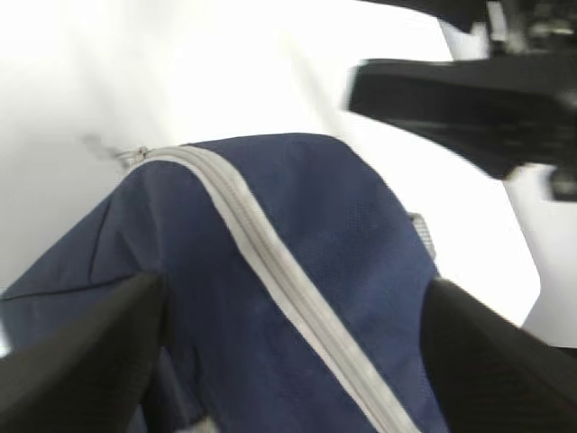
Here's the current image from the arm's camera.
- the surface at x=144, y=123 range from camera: 323 millimeters
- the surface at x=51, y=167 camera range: 279 millimeters
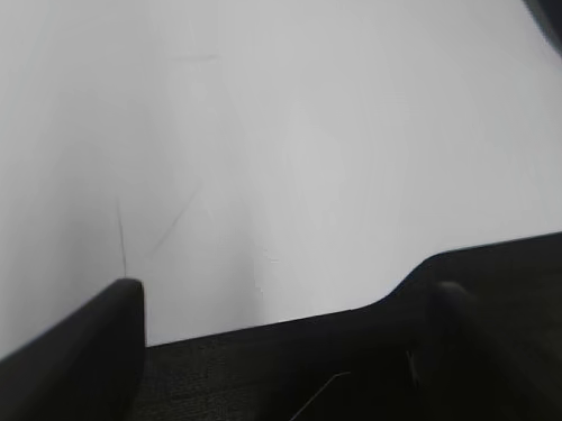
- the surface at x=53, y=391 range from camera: 75 millimeters
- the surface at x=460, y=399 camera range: 101 millimeters
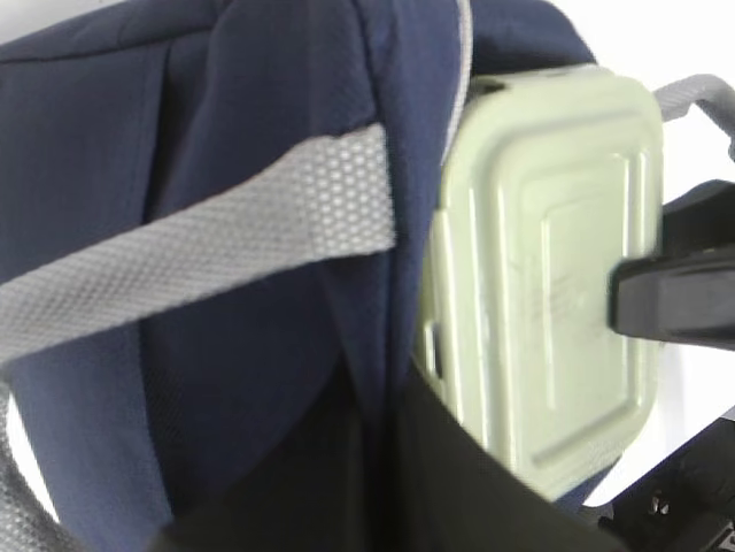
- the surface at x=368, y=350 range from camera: 93 millimeters
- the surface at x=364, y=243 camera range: 89 millimeters
